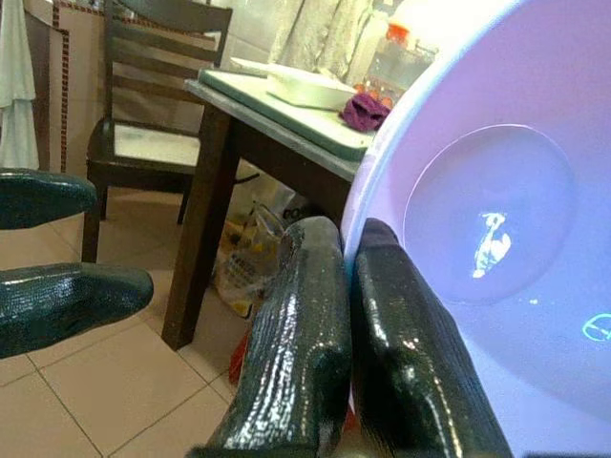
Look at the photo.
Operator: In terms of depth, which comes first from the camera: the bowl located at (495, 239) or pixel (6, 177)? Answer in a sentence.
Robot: Between pixel (6, 177) and the bowl located at (495, 239), the nearer to the camera turns out to be the bowl located at (495, 239).
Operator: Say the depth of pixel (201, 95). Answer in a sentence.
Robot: Measured from the camera, pixel (201, 95) is 30.6 inches away.
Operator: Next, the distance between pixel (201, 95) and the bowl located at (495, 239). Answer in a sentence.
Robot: A string stretched from pixel (201, 95) to the bowl located at (495, 239) would measure 29.4 inches.
